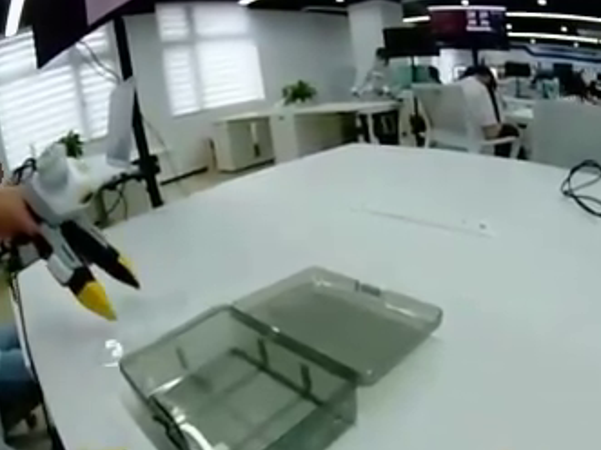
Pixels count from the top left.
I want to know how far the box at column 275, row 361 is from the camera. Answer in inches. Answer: 12.1in
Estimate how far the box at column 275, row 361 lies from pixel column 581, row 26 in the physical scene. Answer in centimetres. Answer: 740.6cm
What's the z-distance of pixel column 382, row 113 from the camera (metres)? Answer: 4.255m
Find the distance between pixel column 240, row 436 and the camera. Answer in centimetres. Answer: 24.9cm
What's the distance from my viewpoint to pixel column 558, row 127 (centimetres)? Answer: 137.4cm
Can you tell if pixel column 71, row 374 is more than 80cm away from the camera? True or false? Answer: false
